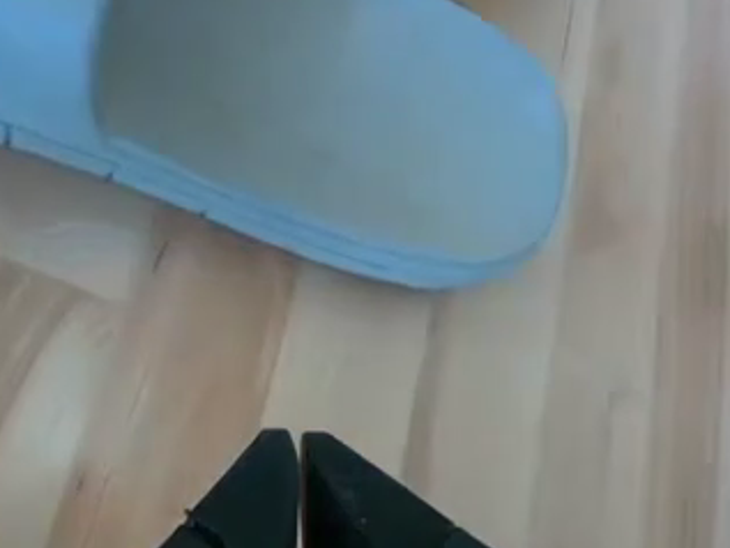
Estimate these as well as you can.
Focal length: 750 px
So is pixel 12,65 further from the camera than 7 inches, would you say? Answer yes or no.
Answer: no
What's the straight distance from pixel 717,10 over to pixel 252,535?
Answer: Close to 16.1 inches.
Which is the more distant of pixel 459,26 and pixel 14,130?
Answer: Pixel 459,26 sits farther back.
